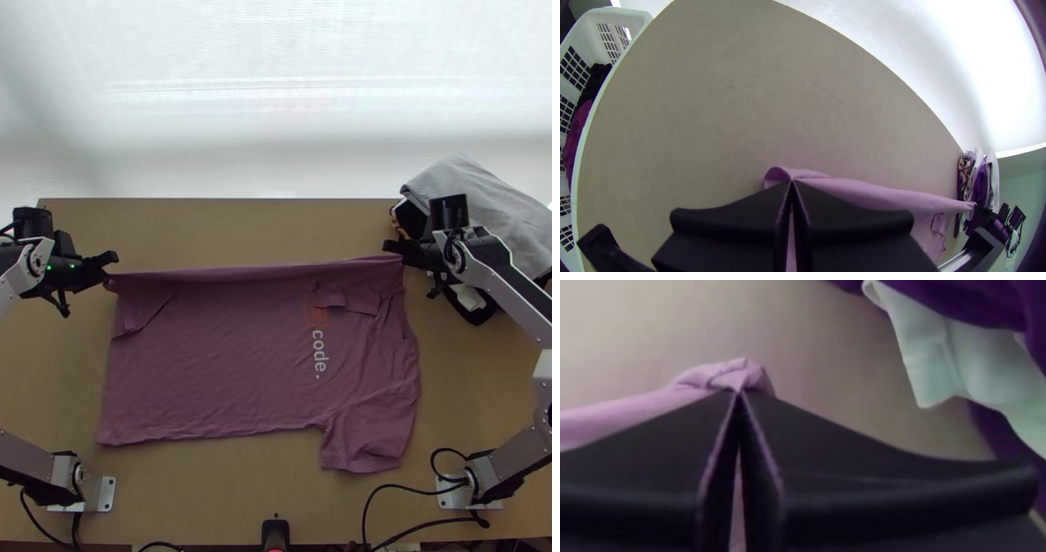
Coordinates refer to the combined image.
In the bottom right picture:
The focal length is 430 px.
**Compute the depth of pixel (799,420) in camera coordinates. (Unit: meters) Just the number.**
0.078

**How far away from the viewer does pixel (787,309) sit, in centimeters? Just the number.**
21.5

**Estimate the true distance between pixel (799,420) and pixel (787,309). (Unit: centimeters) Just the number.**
14.9

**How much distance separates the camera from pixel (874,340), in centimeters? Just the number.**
21.2

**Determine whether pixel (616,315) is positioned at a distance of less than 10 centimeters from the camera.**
no

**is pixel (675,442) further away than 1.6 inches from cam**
yes

